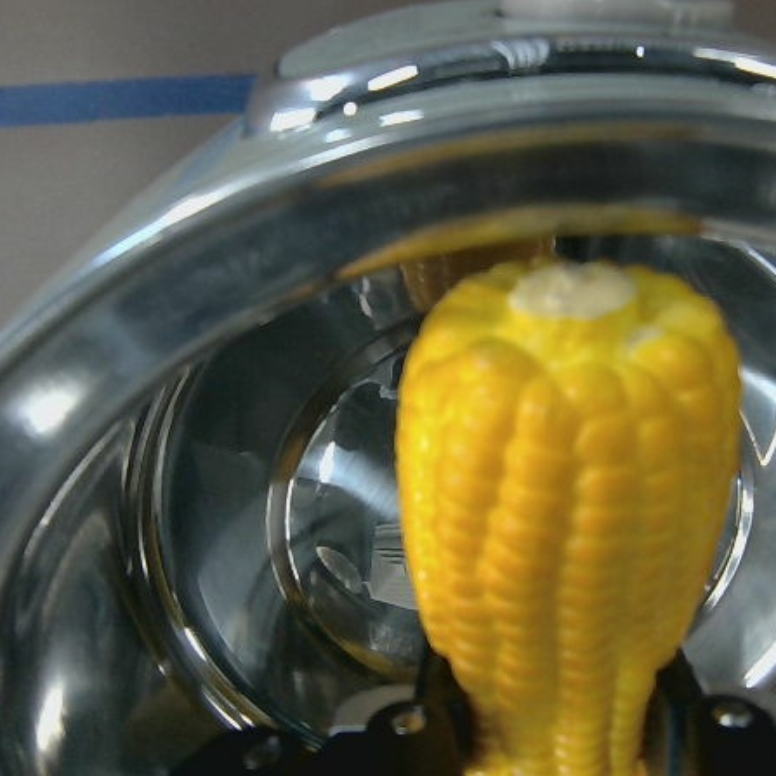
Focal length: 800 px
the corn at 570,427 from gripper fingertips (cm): 7.9
